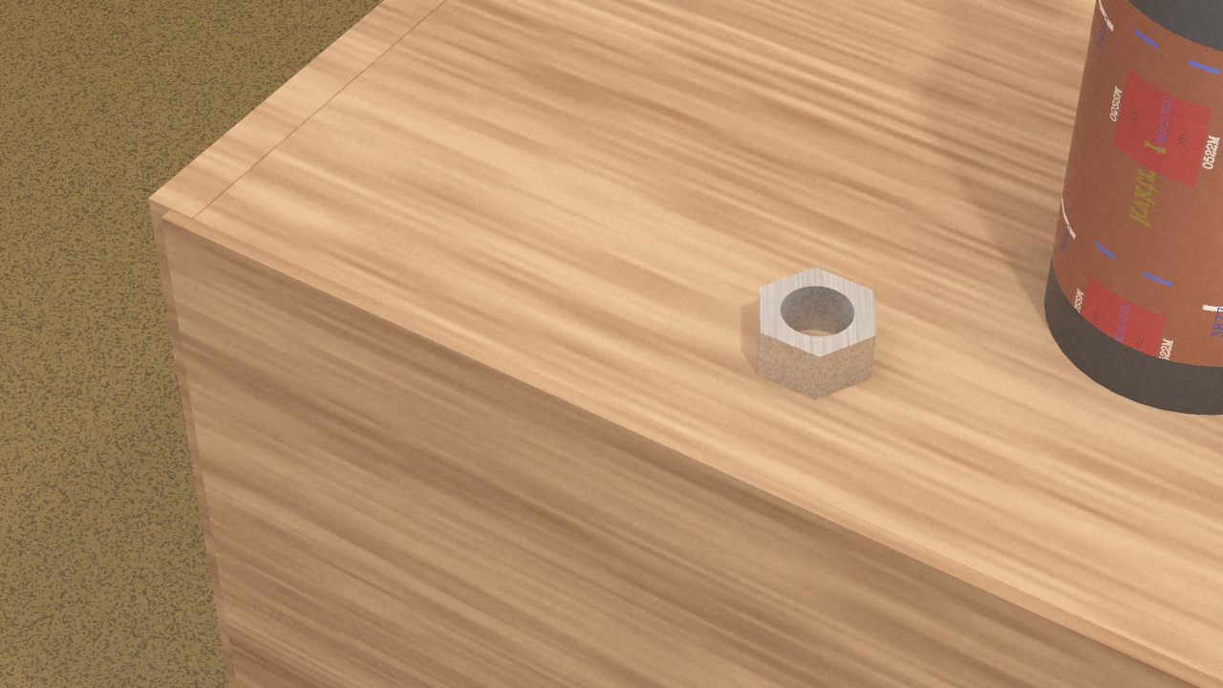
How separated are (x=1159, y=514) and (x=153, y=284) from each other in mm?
905

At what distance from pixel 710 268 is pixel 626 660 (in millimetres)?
98

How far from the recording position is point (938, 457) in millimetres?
528

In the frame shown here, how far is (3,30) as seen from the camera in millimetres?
1508

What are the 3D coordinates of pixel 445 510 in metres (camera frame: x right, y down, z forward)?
(-0.041, 0.041, 0.593)

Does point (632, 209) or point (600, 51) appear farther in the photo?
point (600, 51)

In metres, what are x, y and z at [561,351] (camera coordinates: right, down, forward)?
(-0.011, 0.002, 0.552)

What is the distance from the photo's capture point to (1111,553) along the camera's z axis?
1.668 ft

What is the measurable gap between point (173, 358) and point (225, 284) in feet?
2.376

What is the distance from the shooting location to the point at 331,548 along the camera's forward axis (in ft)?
2.078

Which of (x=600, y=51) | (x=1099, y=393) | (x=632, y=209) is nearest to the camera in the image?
(x=1099, y=393)

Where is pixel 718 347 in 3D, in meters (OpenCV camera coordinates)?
(0.025, 0.001, 0.553)

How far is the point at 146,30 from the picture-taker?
1.509m

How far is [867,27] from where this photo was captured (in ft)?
2.106

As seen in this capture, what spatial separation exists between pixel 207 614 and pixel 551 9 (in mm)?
593

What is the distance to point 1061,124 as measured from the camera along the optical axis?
0.613 m

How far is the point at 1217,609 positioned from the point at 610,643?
0.156 metres

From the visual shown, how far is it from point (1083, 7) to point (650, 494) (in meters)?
0.201

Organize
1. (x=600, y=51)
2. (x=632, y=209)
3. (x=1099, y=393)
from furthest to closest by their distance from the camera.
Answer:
(x=600, y=51)
(x=632, y=209)
(x=1099, y=393)

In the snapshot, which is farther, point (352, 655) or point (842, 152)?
point (352, 655)

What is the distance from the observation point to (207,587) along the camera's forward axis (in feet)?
3.875

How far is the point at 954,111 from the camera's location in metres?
0.616
